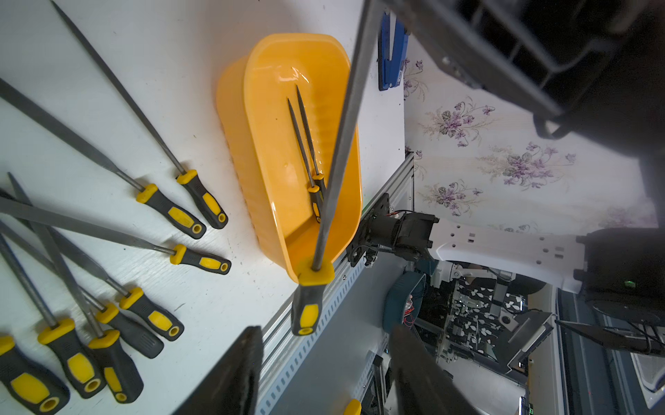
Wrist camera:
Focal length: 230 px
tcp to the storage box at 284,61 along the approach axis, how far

Around 251 millimeters.

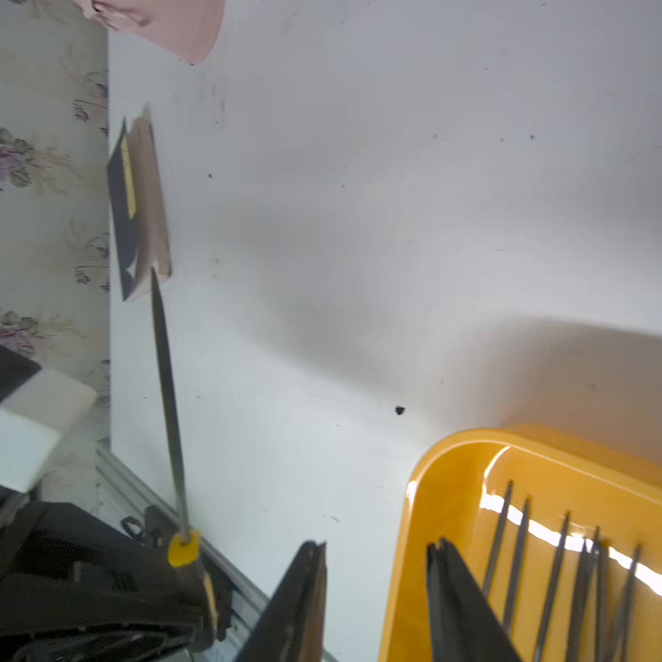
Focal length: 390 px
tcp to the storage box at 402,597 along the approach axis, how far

Around 70 millimeters.

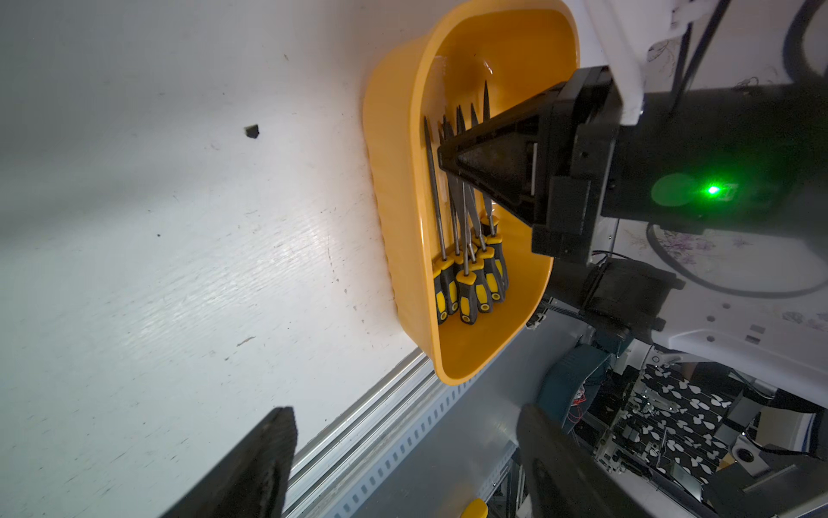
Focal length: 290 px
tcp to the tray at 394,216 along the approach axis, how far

Around 114 millimeters.

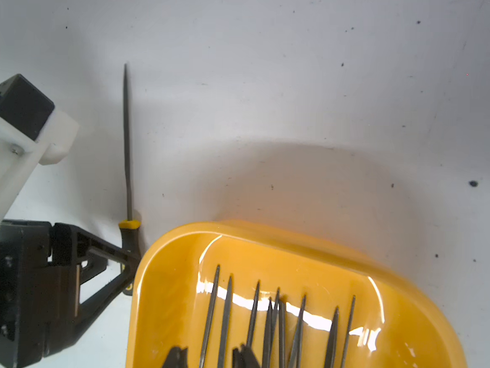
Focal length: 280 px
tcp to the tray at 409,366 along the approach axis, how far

Around 38 millimeters.

